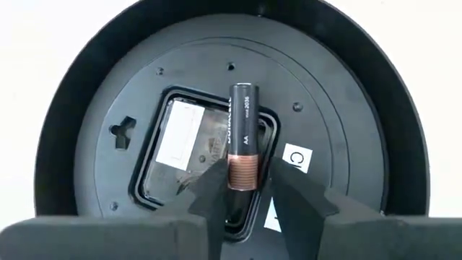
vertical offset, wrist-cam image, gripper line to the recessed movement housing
up by 1 millimetre

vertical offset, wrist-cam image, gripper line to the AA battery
up by 15 millimetres

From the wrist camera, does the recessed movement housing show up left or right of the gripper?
left

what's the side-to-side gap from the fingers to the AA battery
left by 6 millimetres

